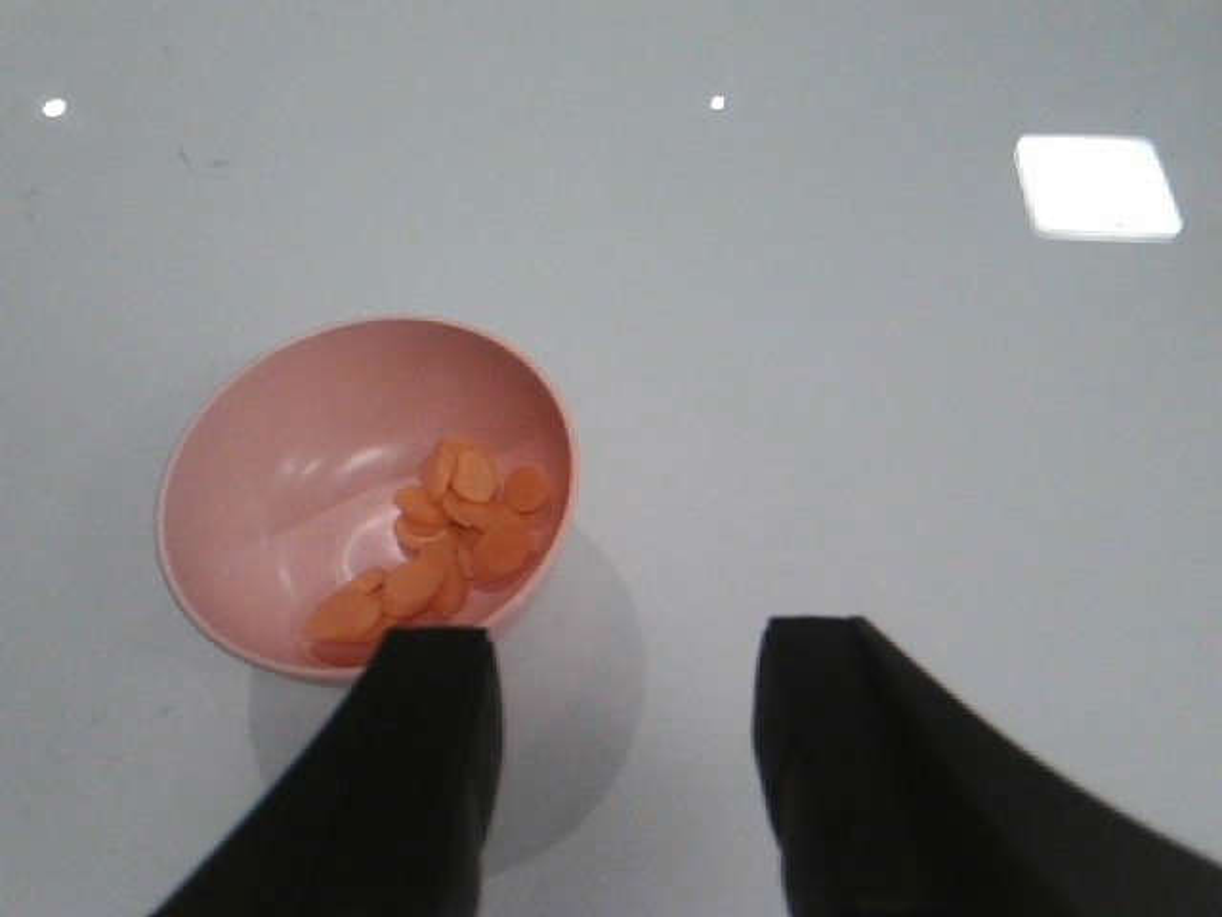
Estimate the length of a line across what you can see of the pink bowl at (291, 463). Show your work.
Physical span ~ 13.1 cm
Opposite edges: (160, 559), (571, 429)
Span in the image = sqrt((571 - 160)**2 + (559 - 429)**2) = 431 px
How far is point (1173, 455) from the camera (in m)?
0.37
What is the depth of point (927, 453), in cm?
37.1
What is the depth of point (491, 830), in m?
0.30
